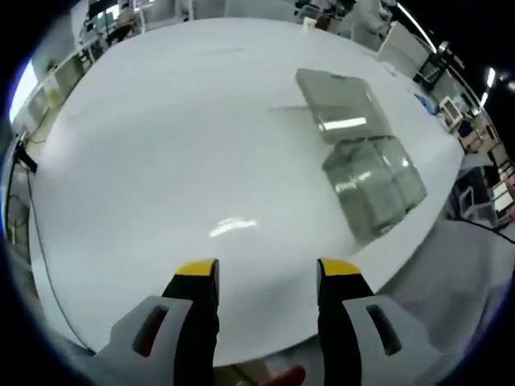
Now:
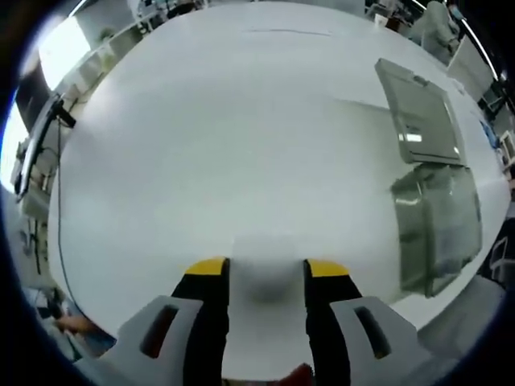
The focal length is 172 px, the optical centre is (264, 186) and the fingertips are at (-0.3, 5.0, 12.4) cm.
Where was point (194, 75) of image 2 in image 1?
[143, 107]
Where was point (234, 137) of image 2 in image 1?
[190, 158]
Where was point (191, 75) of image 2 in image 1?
[140, 106]
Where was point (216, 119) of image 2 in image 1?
[171, 145]
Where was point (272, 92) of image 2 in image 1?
[214, 114]
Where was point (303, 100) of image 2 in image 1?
[241, 117]
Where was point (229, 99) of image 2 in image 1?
[178, 125]
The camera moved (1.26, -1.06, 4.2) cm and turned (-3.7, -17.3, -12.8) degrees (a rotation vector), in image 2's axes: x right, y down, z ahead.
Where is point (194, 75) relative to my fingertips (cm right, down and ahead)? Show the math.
Match in image 1: (143, 107)
Lens distortion: too large to triangulate
Estimated depth ≈ 20.4 cm
Right of the camera ≈ -10.7 cm
Down from the camera ≈ -16.8 cm
Offset = (right, down, depth) − fingertips = (-10.7, -16.8, 20.4) − (-0.3, 5.0, 12.4) = (-10.4, -21.8, 8.0) cm
Between the fingers? no
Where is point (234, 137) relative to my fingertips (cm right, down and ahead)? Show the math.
Match in image 1: (190, 158)
Lens distortion: too large to triangulate
Estimated depth ≈ 16.1 cm
Right of the camera ≈ -3.0 cm
Down from the camera ≈ -4.9 cm
Offset = (right, down, depth) − fingertips = (-3.0, -4.9, 16.1) − (-0.3, 5.0, 12.4) = (-2.7, -9.9, 3.7) cm
Between the fingers? no
